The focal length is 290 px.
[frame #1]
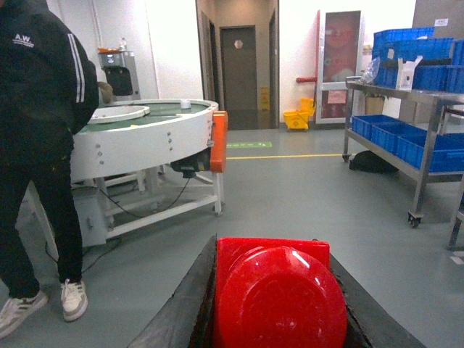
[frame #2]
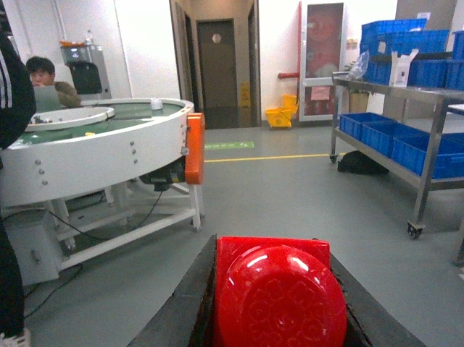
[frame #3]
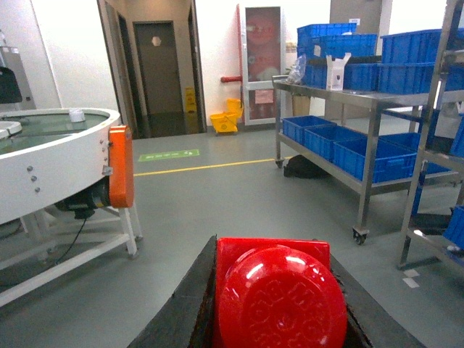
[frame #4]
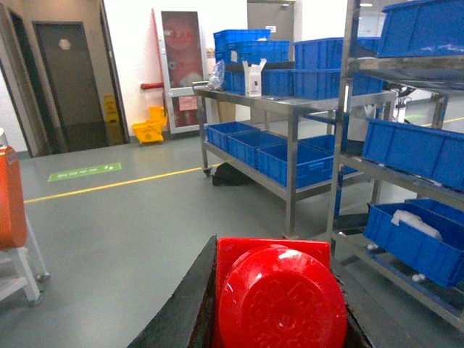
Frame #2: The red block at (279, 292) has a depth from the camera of six centimetres.
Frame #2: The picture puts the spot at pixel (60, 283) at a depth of one hundred sixty-five centimetres.
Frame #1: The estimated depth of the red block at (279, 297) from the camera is six centimetres.
